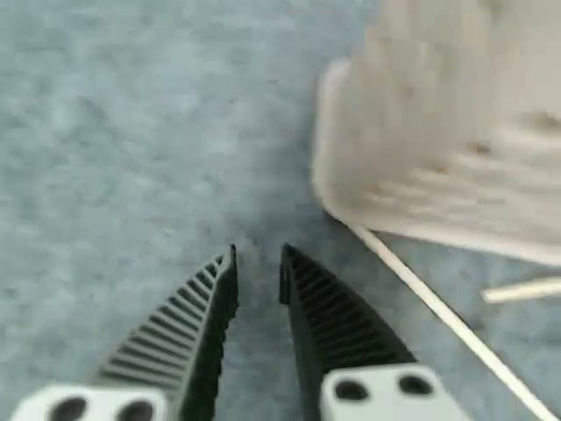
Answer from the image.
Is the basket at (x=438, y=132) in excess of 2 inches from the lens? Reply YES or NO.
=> YES
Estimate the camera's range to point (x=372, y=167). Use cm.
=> 11.1 centimetres
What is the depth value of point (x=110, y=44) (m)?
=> 0.148 metres
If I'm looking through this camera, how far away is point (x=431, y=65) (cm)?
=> 8.0 centimetres
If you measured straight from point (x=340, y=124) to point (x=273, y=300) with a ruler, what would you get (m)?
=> 0.069 metres
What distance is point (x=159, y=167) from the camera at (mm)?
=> 145 millimetres
